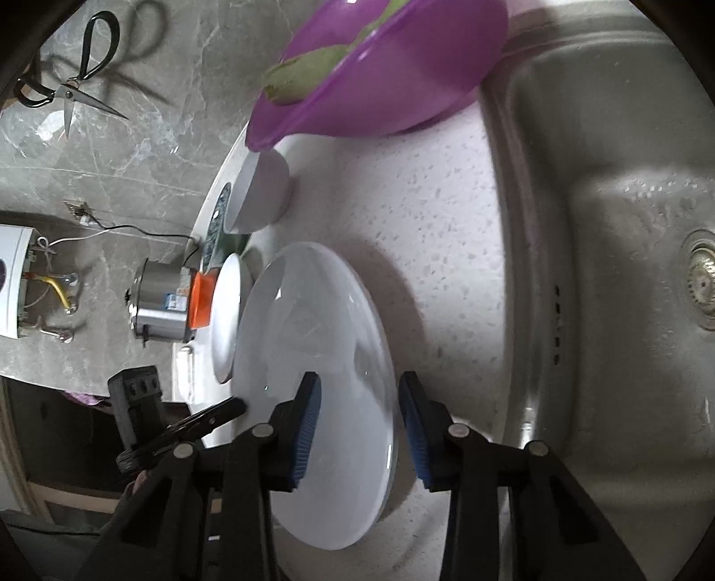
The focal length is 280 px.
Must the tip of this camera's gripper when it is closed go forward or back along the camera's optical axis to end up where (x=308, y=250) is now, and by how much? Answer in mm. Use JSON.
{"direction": "forward", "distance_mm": 47}

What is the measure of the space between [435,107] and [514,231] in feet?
0.250

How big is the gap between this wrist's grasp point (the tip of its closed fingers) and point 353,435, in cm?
4.2

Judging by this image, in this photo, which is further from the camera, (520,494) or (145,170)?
(145,170)

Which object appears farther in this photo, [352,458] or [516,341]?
[352,458]

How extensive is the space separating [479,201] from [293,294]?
0.494 feet

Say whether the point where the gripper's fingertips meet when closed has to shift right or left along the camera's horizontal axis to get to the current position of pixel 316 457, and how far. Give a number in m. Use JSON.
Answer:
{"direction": "left", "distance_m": 0.031}

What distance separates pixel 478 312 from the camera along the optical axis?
0.369ft

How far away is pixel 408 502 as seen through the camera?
0.389 feet

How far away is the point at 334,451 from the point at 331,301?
0.098 m

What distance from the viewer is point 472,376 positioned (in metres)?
0.109

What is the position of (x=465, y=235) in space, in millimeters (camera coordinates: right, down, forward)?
(51, -35, 121)

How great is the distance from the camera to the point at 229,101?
0.267 meters

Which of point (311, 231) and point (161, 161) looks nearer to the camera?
point (311, 231)

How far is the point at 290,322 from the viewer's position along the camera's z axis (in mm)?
221

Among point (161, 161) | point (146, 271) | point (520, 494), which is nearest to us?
point (520, 494)

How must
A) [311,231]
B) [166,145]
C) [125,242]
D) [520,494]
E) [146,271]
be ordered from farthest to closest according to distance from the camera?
[125,242] → [146,271] → [166,145] → [311,231] → [520,494]

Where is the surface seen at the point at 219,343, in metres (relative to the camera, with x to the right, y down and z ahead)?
(-0.208, 0.051, 0.377)

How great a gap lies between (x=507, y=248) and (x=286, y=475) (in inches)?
4.67

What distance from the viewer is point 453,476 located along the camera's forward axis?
0.064 m

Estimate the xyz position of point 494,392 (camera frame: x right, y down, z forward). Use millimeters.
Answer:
(57, 34, 101)

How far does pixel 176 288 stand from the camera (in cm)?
66.1

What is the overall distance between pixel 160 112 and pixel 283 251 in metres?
0.342

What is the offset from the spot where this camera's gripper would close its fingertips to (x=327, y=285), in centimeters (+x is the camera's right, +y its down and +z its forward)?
(-2.0, -5.1, 4.1)

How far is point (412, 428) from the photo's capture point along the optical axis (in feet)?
0.299

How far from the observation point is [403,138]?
0.159 metres

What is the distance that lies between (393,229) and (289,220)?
15.3cm
